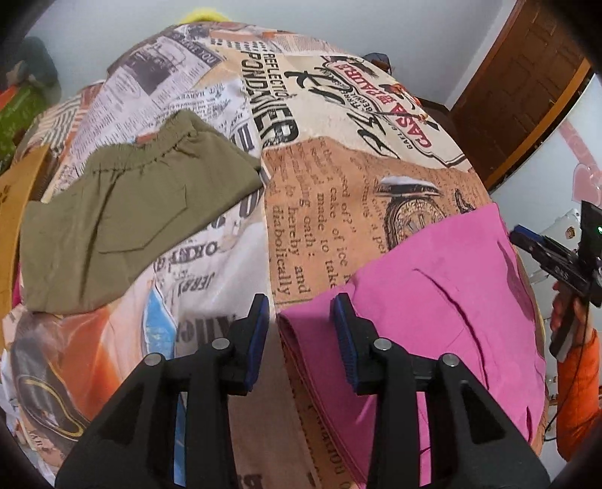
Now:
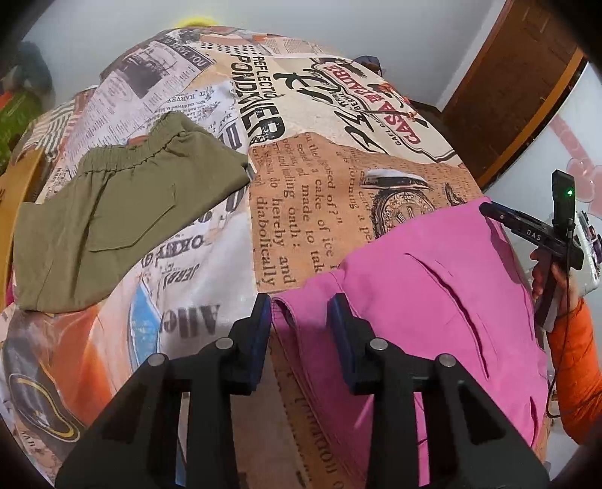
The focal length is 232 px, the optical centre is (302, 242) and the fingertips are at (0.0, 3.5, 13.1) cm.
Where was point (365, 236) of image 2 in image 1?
[378, 246]
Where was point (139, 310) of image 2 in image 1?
[153, 316]
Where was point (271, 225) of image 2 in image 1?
[286, 235]
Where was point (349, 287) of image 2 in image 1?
[360, 299]
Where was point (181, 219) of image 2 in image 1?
[193, 223]
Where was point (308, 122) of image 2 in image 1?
[322, 125]
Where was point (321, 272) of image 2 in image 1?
[335, 282]
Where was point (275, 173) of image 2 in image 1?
[290, 180]
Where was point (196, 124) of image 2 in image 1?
[207, 124]
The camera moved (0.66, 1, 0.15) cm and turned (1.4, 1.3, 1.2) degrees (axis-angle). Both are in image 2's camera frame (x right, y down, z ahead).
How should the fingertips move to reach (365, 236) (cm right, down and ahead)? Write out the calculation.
Match in image 1: (378, 246)
Lens distortion: small
Corrected for the turn = (378, 246) rotated by (-1.4, -1.3, -1.2) degrees = (372, 250)
Disparity in y = 250 - 236 = 14 px
Pixels from centre = 250 - 242 = 8 px
Depth = (focal length * move down - pixels from centre * move ahead) / disparity = (232 * 1 - 8 * 0.15) / 14 = (232 - 1.2) / 14 = 230.8 / 14 = 16.5 cm
Right of the camera = (x - centre x) * depth / focal length = (365 - 302) * 16.5 / 232 = 4.5 cm
Down from the camera = (y - centre y) * depth / focal length = (236 - 242) * 16.5 / 232 = -0.4 cm
Offset = (right, down, depth) - fingertips = (4.5, -0.4, 16.5) - (0.0, 3.5, 13.1) = (4.5, -3.9, 3.4) cm
Would closing now pinch that exact spot? no
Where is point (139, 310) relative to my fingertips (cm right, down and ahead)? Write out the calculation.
Match in image 1: (153, 316)
Lens distortion: noticeable, but triangulation still works here
Corrected for the turn = (153, 316) rotated by (-1.4, -1.3, -1.2) degrees = (146, 327)
Disparity in y = 327 - 310 = 17 px
Pixels from centre = 327 - 242 = 85 px
Depth = (focal length * move down - pixels from centre * move ahead) / disparity = (232 * 1 - 85 * 0.15) / 17 = (232 - 12.75) / 17 = 219.25 / 17 = 12.9 cm
Right of the camera ≈ -11.5 cm
Down from the camera ≈ 4.8 cm
Offset = (right, down, depth) - fingertips = (-11.5, 4.8, 12.9) - (0.0, 3.5, 13.1) = (-11.5, 1.3, -0.2) cm
Would closing now pinch that exact spot? no
